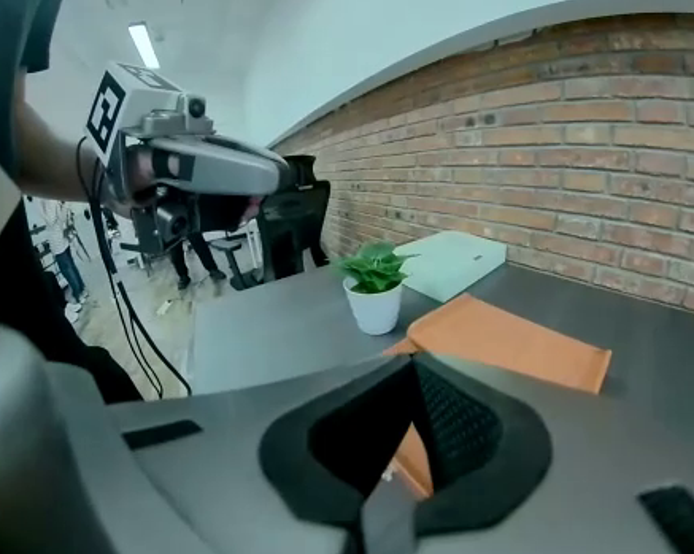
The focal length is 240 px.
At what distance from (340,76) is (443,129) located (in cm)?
63.4

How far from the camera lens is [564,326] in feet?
1.19

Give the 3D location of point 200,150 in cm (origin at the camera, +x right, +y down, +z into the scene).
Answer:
(-11.2, -8.6, 15.5)

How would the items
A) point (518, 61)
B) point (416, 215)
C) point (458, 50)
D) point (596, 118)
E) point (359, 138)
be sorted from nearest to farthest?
1. point (596, 118)
2. point (518, 61)
3. point (458, 50)
4. point (416, 215)
5. point (359, 138)

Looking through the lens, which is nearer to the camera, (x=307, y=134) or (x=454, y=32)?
(x=454, y=32)

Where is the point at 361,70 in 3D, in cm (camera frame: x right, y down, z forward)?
(1.5, -85.7, 78.5)

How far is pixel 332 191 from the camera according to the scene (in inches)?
63.89

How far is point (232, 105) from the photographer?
3293mm

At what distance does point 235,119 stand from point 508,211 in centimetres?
434.7

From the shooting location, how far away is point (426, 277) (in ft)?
1.81

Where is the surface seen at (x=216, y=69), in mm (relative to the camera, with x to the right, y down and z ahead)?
(-2320, -3118, 2890)

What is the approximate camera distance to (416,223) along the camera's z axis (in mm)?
983

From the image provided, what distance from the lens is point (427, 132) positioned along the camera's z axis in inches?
30.08

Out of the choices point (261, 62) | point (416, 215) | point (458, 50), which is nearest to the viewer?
point (458, 50)

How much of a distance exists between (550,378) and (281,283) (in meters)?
0.69

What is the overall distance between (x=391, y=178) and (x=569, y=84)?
0.81 m

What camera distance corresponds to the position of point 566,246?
1.550 ft

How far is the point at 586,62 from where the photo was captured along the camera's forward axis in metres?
0.23

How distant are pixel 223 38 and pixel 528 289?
14.671 ft

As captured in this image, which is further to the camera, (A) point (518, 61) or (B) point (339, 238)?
(B) point (339, 238)

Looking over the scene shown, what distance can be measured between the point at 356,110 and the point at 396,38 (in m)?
0.56

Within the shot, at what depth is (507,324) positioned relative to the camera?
31.2 cm

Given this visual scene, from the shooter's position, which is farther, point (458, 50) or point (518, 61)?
point (458, 50)
